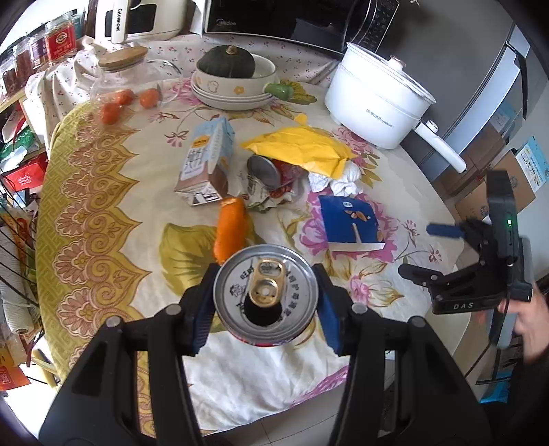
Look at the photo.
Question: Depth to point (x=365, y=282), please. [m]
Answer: 0.24 metres.

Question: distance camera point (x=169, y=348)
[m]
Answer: 0.05 metres.

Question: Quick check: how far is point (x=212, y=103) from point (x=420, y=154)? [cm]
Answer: 62 centimetres.

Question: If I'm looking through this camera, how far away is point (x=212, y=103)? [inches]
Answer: 13 inches.

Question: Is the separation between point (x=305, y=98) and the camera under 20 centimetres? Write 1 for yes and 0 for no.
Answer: 0

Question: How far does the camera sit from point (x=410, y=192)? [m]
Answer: 0.36 metres.

